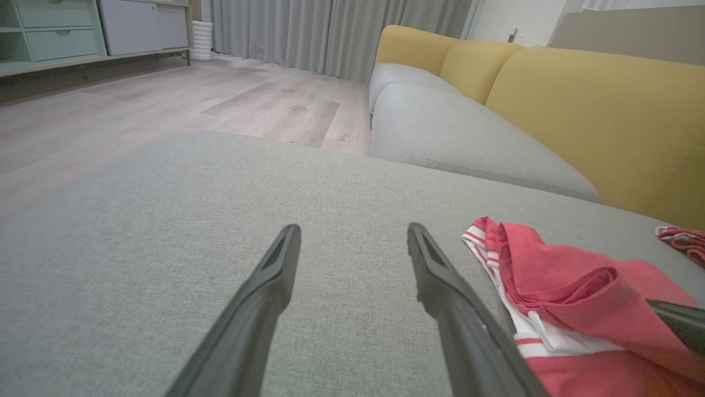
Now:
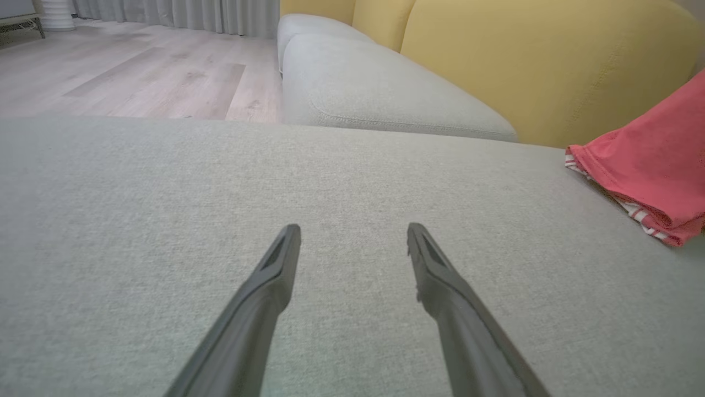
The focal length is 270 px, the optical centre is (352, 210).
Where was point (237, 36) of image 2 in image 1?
[334, 78]
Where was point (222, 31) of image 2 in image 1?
[323, 72]
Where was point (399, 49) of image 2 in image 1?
[484, 102]
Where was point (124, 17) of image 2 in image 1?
[248, 55]
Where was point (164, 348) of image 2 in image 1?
[345, 280]
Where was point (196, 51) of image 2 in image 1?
[301, 87]
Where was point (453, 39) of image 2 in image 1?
[541, 99]
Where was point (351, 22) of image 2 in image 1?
[439, 73]
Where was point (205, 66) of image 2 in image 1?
[307, 101]
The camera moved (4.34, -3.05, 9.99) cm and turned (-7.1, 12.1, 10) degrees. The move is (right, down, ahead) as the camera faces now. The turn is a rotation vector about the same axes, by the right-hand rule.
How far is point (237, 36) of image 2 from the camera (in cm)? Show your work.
Same point in image 1: (334, 78)
Lens distortion: small
With the camera's turn undone = (334, 78) rotated by (7.1, -12.1, -10) degrees = (242, 37)
Disparity in x = 242 − 237 = 5 px, too small to triangulate
Depth by eye ≈ 286.3 cm
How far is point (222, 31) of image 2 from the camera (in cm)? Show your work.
Same point in image 1: (323, 72)
Lens distortion: small
With the camera's turn undone = (323, 72) rotated by (7.1, -12.1, -10) degrees = (228, 30)
Disparity in x = 228 − 222 = 6 px, too small to triangulate
Depth by eye ≈ 292.4 cm
